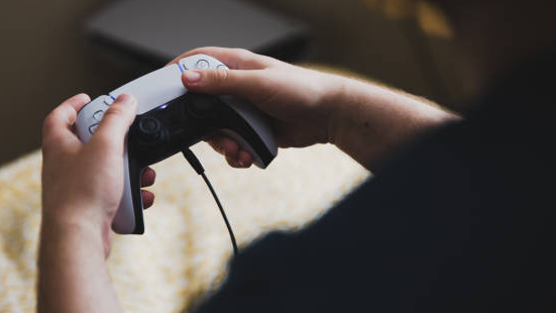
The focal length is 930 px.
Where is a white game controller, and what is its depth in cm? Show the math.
Location: (175, 127)
Opposite edges: (84, 141), (249, 103)
Apparent size = √((249 - 84)² + (141 - 103)²) = 169 px
Real size ≈ 14.5 cm
Depth = focal length · real size / apparent size = 930 · 14.5 / 169 = 79.8 cm
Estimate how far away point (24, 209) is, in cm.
97.6
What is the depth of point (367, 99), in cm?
80.9
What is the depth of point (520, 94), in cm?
54.3
